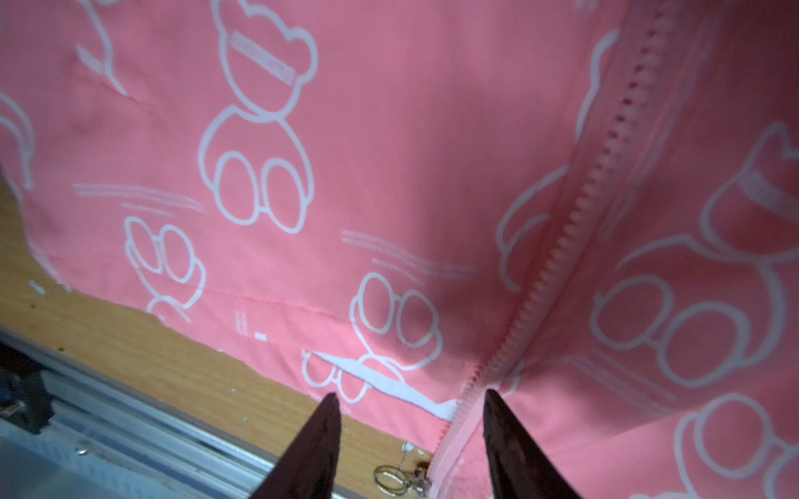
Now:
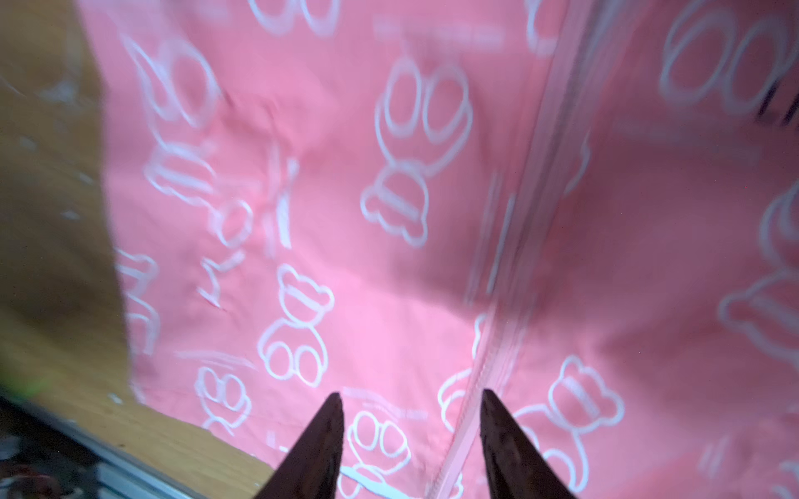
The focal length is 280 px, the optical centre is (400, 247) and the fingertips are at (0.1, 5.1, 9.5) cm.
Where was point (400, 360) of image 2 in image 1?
[436, 175]
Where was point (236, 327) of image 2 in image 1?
[161, 133]
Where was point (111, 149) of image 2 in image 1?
out of view
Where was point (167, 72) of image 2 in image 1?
out of view
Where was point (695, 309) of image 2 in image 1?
out of view
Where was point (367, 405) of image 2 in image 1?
[378, 261]
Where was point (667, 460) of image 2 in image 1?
out of view
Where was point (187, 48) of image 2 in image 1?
out of view
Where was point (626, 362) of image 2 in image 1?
out of view
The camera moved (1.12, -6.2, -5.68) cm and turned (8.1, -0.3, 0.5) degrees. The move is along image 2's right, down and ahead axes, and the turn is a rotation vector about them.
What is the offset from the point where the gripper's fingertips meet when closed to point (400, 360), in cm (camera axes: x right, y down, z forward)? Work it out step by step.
In image 1: (436, 175)
Lens distortion: small
Corrected for the turn = (436, 175) rotated by (-8.1, 0.3, -0.5) degrees = (436, 216)
Shift in y = 216 - 360 = -144 px
Pixels from centre = 216 - 247 = -31 px
Depth = (focal length * move down - pixels from centre * move ahead) / shift = (280 * (-6.2) - (-31) * (-5.68)) / (-144) = (-1736 - 176.08) / (-144) = -1912.08 / (-144) = 13.3 cm
Right of the camera ≈ 0.0 cm
Down from the camera ≈ 5.0 cm
Offset = (right, down, depth) - fingertips = (0.0, 5.0, 13.3) - (0.1, 5.1, 9.5) = (-0.1, -0.1, 3.8) cm
Between the fingers? no
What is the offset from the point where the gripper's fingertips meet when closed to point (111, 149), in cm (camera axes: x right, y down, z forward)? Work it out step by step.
In image 1: out of view, so can't triangulate
Estimated depth ≈ 14.4 cm
Right of the camera ≈ -14.9 cm
Down from the camera ≈ -4.7 cm
Offset = (right, down, depth) - fingertips = (-14.9, -4.7, 14.4) - (0.1, 5.1, 9.5) = (-15.0, -9.8, 4.9) cm
Between the fingers? no
